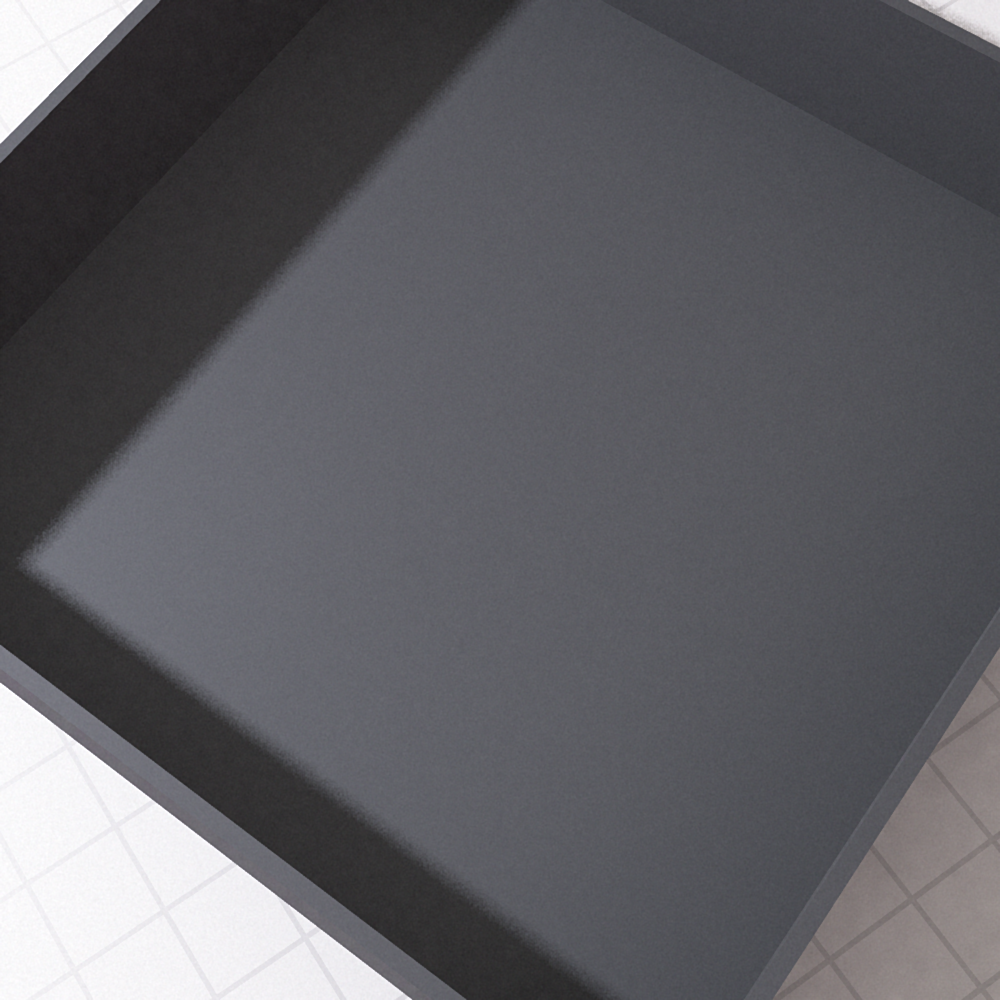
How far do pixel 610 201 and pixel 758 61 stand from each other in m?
0.047

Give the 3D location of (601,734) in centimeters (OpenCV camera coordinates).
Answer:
(2.0, 4.6, 32.6)

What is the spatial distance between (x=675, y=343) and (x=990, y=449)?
7.0cm

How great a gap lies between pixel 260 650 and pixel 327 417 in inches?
2.11

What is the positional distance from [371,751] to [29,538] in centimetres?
8.7

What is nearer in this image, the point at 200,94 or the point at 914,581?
the point at 914,581

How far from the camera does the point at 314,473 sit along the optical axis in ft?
1.151

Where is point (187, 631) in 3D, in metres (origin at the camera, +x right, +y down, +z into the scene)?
(-0.064, 0.027, 0.338)

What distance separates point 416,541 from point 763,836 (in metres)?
0.092

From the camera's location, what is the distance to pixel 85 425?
0.358m

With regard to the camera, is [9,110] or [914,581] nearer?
[914,581]

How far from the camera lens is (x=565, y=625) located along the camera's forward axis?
0.335 metres

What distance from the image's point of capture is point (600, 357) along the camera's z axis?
1.178ft

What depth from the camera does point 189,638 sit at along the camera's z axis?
33.7cm

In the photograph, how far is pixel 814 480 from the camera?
34.5 cm

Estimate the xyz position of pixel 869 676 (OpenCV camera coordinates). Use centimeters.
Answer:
(7.3, 3.5, 32.8)

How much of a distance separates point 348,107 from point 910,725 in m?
0.189

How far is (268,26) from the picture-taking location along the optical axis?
38.5 cm

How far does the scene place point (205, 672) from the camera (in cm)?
33.4

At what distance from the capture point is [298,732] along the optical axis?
12.94 inches
